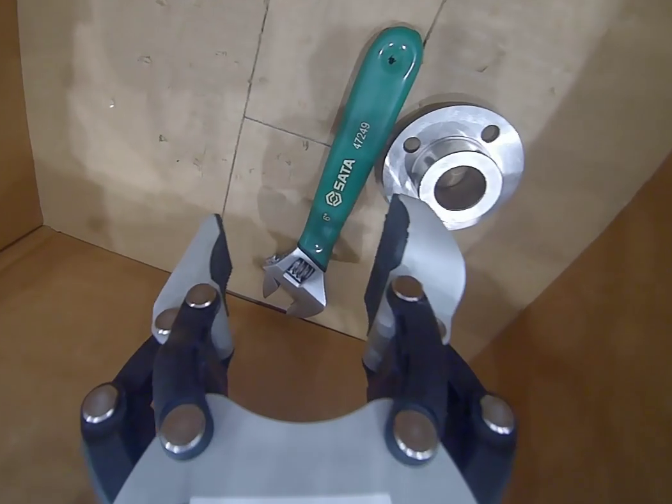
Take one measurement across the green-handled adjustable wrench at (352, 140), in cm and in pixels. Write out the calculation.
Physical size ≈ 13.3 cm
Edges: (291, 296), (397, 27)
Size in pixels = √((397 - 291)² + (296 - 27)²) = 289 px
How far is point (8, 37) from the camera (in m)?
0.135
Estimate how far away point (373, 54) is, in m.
0.112
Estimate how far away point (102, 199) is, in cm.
17.6
